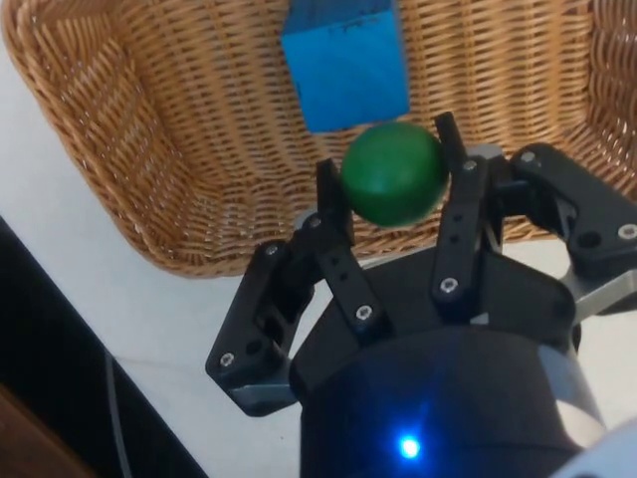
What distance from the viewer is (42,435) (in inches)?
31.02

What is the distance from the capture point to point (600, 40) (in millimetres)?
299

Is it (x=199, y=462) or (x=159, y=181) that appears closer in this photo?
(x=159, y=181)

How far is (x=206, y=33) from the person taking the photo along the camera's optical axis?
31.7 centimetres

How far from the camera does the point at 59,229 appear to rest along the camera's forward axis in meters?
0.453

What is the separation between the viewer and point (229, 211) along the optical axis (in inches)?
15.27

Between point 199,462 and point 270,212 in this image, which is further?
point 199,462

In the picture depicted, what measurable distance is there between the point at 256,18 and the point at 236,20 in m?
0.011

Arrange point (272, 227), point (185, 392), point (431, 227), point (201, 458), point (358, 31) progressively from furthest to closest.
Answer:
1. point (201, 458)
2. point (185, 392)
3. point (272, 227)
4. point (431, 227)
5. point (358, 31)

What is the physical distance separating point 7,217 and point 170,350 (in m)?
0.189

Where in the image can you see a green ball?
(393, 172)

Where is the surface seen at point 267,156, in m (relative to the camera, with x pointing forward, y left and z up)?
(0.372, 0.033, 0.057)

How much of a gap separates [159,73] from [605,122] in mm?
242

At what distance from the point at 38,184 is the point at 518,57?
31.9 centimetres

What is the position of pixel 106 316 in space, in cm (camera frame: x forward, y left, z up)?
(53.0, 18.6, -5.8)

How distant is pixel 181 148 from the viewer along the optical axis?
1.222 feet

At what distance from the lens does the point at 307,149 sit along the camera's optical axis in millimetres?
367

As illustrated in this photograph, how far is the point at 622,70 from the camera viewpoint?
29.5 cm
